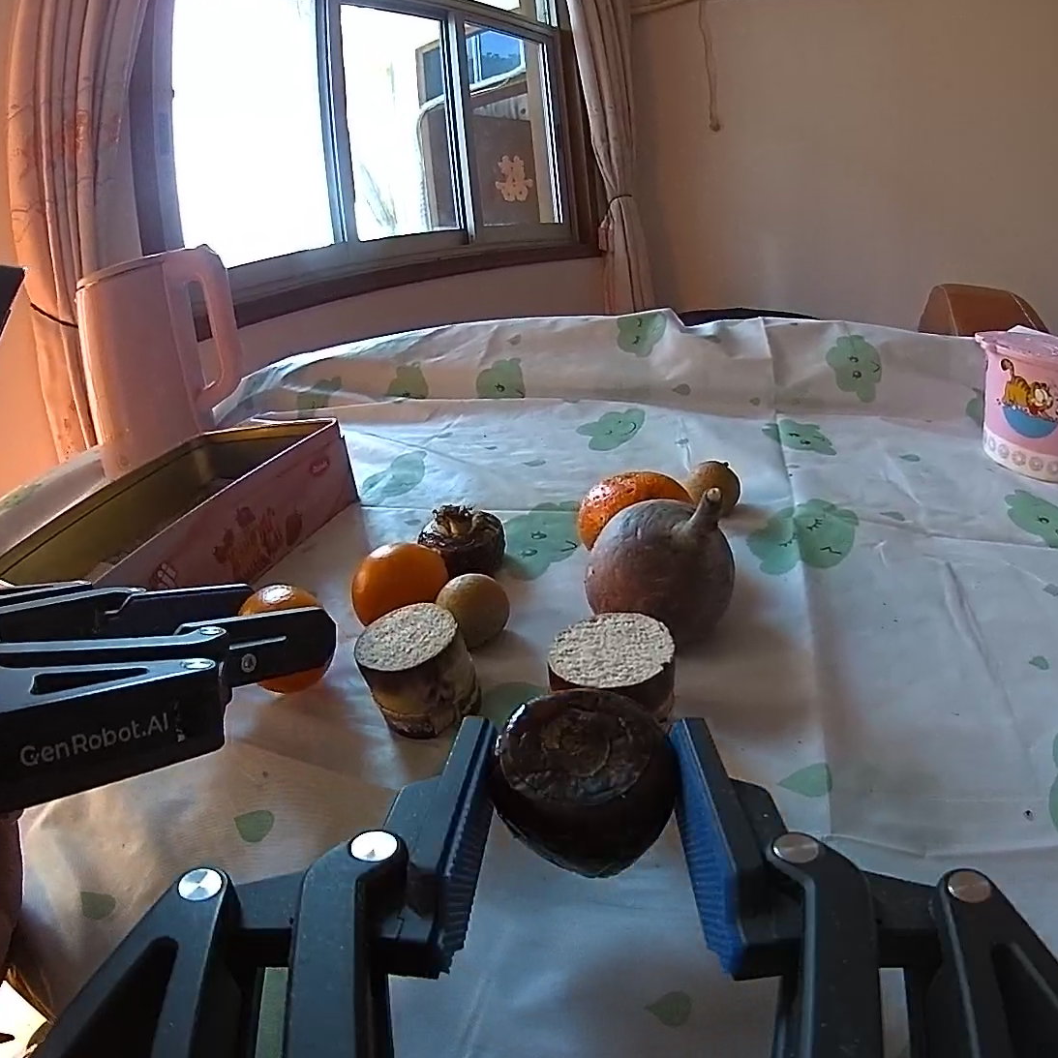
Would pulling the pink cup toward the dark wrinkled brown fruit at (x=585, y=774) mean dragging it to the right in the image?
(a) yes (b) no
(b)
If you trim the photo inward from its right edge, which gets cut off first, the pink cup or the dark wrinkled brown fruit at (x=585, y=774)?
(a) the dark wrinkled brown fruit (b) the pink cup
(b)
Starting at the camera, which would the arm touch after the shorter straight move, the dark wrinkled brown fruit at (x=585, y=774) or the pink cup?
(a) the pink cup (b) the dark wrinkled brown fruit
(b)
